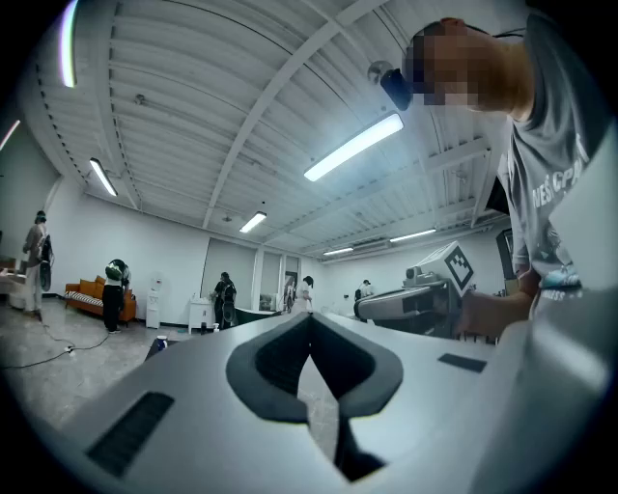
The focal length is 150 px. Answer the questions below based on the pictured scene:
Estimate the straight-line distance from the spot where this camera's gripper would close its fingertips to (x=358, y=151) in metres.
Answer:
1.626

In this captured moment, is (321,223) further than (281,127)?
Yes

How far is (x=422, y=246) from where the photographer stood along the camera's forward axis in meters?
4.054

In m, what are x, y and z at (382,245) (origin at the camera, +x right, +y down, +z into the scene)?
(2.347, -0.020, 4.392)

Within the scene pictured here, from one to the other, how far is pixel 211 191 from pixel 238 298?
3183mm

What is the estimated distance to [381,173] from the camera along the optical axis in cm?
193.2

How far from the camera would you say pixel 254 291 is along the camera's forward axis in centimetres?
439.0

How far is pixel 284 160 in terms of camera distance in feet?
5.885

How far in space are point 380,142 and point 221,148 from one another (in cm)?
199.7

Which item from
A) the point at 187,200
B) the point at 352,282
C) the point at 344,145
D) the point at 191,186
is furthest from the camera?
the point at 352,282

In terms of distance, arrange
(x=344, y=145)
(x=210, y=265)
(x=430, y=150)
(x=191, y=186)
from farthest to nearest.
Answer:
(x=210, y=265) → (x=191, y=186) → (x=430, y=150) → (x=344, y=145)

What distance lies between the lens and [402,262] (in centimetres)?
439.1

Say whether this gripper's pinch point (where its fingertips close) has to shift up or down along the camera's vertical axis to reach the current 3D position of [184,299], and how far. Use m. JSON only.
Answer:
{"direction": "down", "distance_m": 1.341}

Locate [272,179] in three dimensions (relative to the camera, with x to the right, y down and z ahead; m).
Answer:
(-0.590, -1.062, 2.174)

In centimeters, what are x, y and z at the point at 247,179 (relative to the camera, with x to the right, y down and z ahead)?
(-100.3, -107.5, 213.6)

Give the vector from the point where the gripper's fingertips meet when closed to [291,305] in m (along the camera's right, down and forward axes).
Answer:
(-0.426, 1.283, 3.019)

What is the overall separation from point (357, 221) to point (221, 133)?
3202mm

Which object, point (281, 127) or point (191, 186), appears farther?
point (191, 186)

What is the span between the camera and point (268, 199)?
2.686 meters

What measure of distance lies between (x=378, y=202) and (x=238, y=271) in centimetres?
425.4

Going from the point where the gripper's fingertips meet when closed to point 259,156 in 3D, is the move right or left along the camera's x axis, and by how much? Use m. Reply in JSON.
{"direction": "left", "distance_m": 0.681}

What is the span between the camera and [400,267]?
14.466ft

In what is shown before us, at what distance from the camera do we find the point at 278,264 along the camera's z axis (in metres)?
5.289

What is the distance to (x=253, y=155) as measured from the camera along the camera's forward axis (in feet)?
5.550

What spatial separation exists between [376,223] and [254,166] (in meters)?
3.056

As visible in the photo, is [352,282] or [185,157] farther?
[352,282]

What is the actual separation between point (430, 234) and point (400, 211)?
79.63 inches
